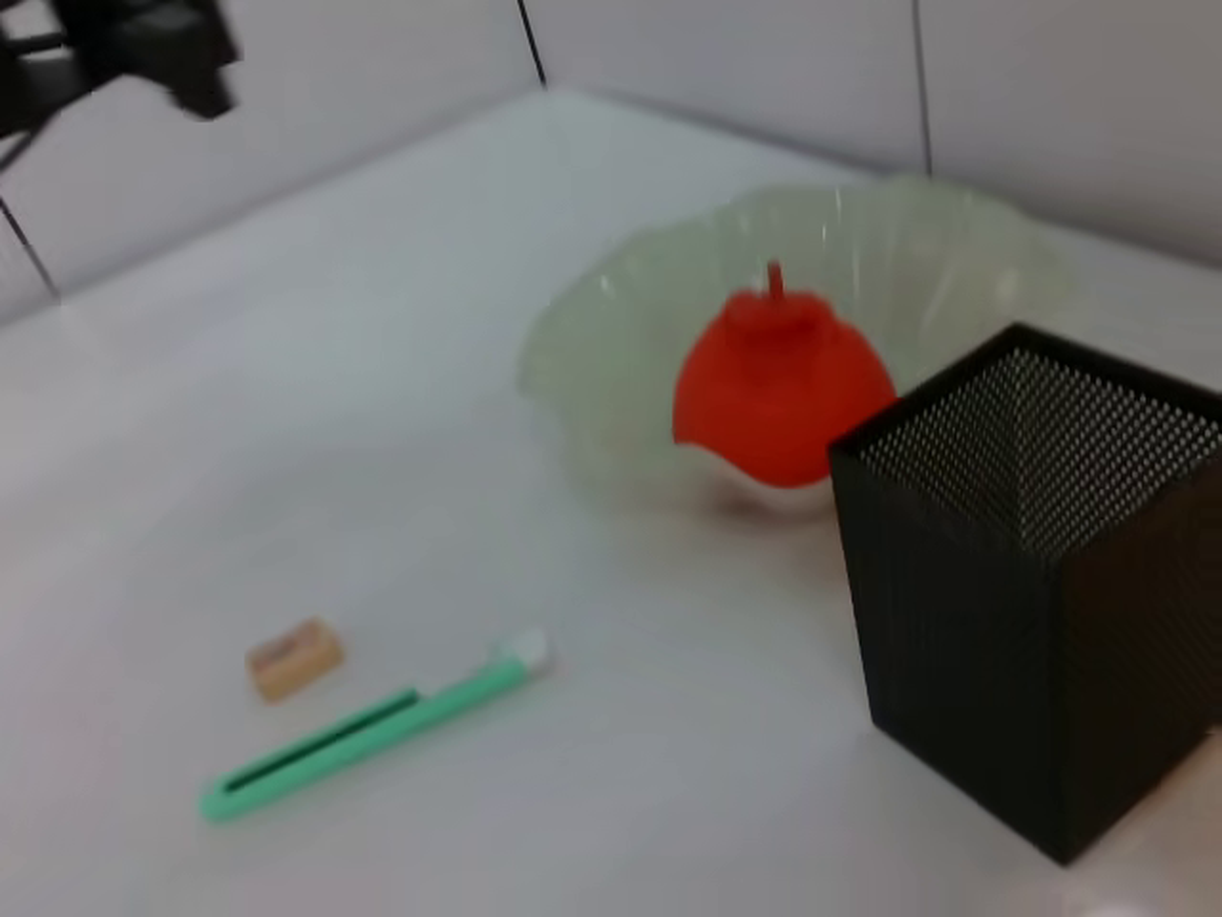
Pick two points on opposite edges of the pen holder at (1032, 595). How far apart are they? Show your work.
Physical size ≈ 13.6 cm
Edges: (1026, 327), (1026, 837)
Apparent size = 837 − 327 = 510 px
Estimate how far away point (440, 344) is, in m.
0.625
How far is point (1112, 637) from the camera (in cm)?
26.9
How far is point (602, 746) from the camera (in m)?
0.376
